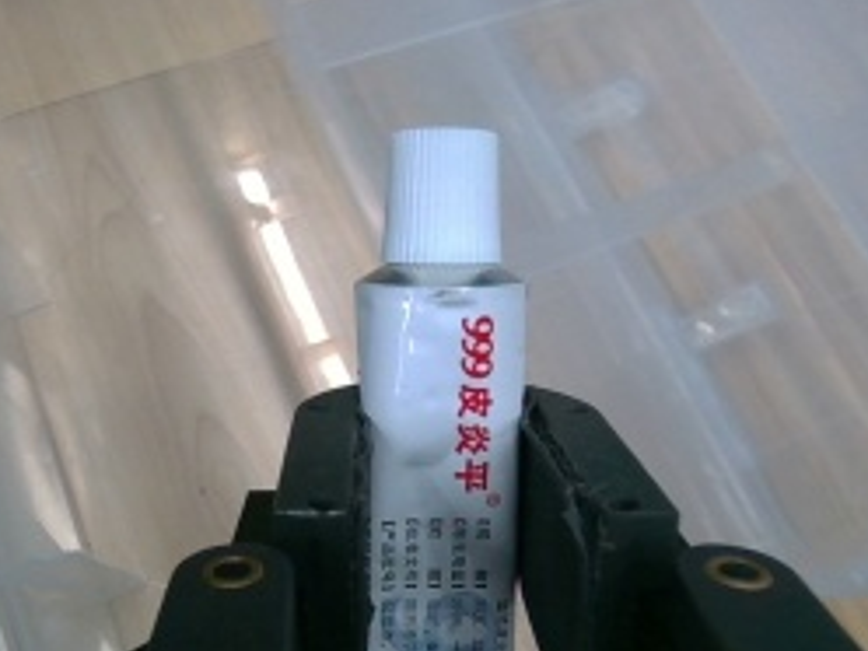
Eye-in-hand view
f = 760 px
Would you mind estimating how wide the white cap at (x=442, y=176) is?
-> 0.013 m
